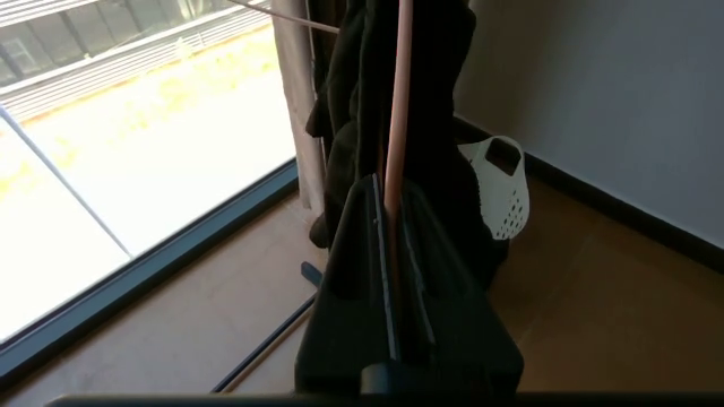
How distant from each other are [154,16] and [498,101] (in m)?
1.21

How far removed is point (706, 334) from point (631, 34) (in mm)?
894

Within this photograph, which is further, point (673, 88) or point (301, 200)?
point (301, 200)

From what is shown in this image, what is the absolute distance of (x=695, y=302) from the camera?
112.5cm

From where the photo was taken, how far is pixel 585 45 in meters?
1.14

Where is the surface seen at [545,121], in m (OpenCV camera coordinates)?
(0.696, -0.308, 1.365)

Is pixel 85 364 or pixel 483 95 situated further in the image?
pixel 483 95

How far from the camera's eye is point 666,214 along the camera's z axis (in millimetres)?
1216

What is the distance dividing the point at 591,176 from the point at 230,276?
1338 millimetres

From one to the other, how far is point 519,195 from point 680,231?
0.62 meters

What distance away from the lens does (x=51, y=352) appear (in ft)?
3.40

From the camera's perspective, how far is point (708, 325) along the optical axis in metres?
1.08

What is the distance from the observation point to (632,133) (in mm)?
1164

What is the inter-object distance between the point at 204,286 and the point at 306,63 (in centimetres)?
79.0

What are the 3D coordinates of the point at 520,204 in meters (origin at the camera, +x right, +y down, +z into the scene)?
(0.467, 0.001, 1.058)

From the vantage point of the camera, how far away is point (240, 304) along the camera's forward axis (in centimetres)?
116.0

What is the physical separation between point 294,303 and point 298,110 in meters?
0.59

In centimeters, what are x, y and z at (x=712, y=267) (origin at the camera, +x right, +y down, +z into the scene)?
(114.9, 20.8, 118.6)

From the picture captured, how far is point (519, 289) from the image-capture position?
1.17m

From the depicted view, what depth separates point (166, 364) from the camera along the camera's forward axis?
103.8 cm

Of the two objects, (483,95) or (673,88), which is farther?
(483,95)
